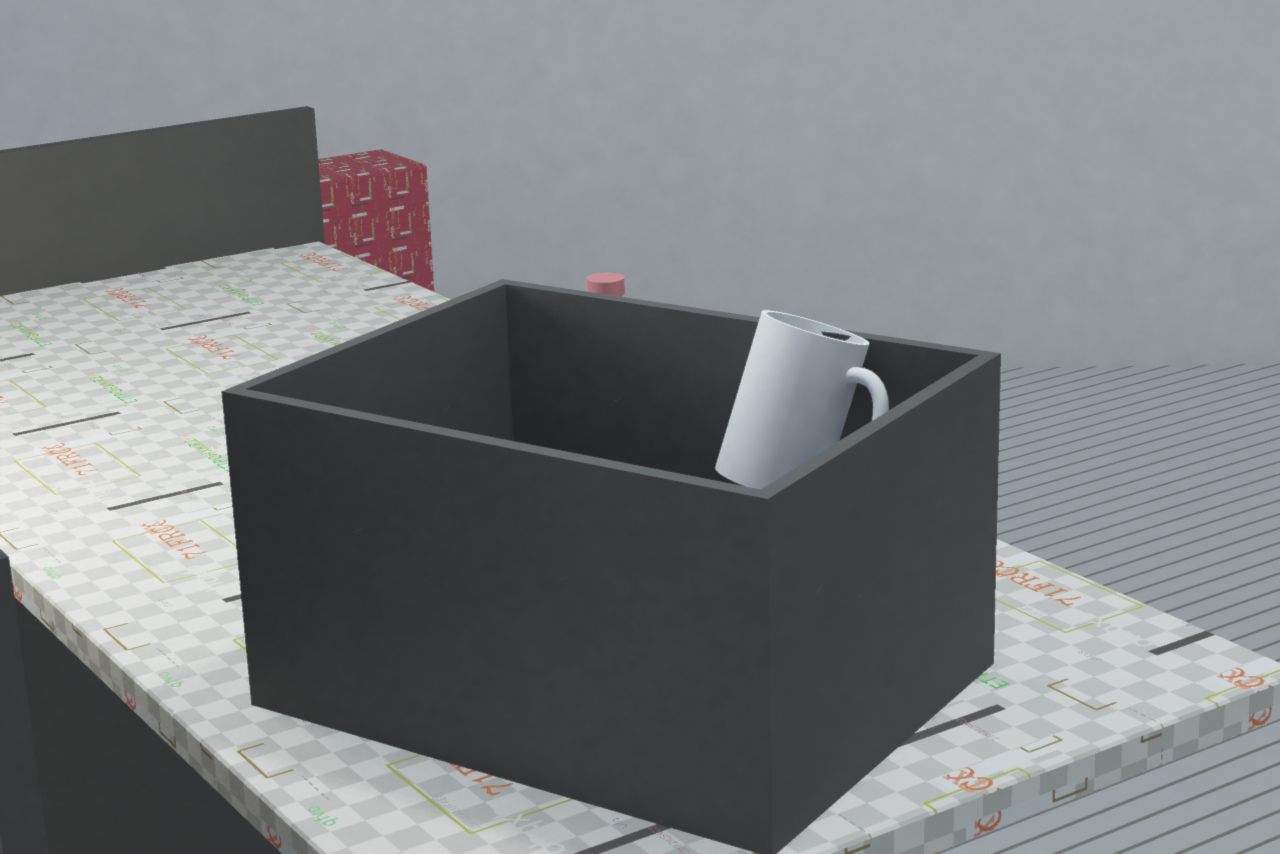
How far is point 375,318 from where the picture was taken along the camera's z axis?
237.3cm

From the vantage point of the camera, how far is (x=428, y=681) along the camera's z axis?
1.404 m

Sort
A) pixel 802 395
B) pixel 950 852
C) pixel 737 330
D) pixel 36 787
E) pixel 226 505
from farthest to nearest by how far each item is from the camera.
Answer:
pixel 950 852 > pixel 226 505 > pixel 737 330 > pixel 802 395 > pixel 36 787

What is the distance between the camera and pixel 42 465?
1.967m

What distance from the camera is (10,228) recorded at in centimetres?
249.0

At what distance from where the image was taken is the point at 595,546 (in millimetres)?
1298

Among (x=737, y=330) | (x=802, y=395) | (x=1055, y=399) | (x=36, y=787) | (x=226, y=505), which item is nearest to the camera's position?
(x=36, y=787)

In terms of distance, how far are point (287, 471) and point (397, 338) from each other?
172 mm

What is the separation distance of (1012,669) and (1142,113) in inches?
138.00

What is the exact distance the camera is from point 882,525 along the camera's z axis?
1.347 m

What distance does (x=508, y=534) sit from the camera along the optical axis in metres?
1.332

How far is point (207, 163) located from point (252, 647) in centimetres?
122.5

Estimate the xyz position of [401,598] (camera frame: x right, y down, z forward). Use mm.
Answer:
(-148, 106, 1396)

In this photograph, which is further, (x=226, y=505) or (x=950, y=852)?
(x=950, y=852)

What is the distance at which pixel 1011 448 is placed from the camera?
4521 millimetres

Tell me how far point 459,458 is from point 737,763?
0.243 m

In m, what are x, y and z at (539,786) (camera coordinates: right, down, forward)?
(-0.061, 0.220, 1.378)

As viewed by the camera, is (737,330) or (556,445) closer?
(737,330)

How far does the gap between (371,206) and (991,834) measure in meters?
1.570

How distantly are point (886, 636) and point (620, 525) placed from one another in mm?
200

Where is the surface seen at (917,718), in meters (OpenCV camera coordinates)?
(0.176, 0.185, 1.435)

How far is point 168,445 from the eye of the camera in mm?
2008
